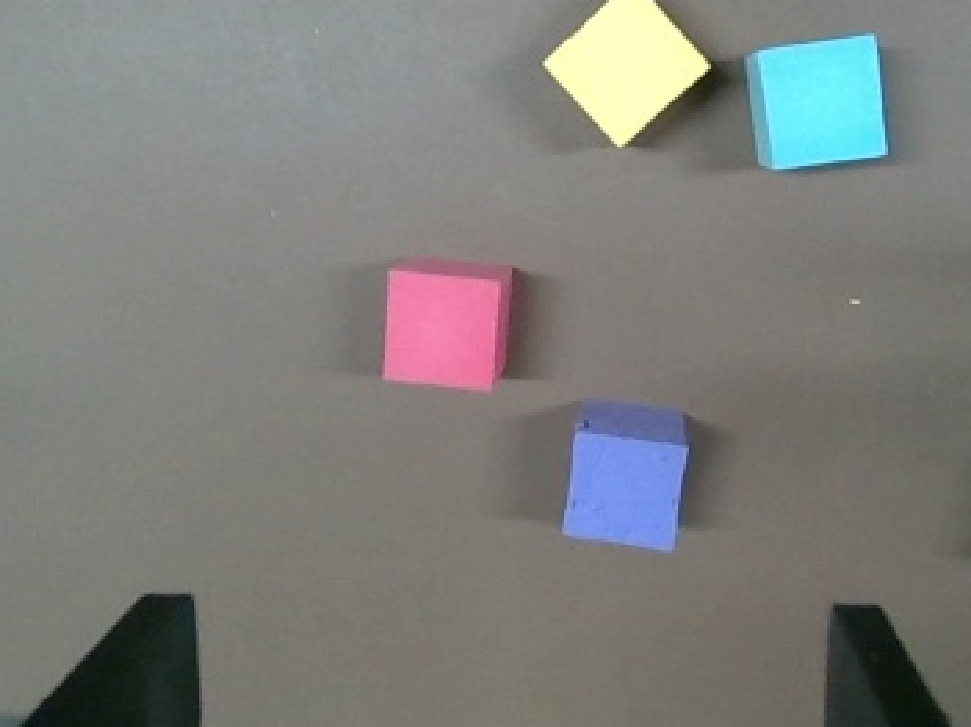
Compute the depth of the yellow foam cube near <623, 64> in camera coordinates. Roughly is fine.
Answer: 54 cm
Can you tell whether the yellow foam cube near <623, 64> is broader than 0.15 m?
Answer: no
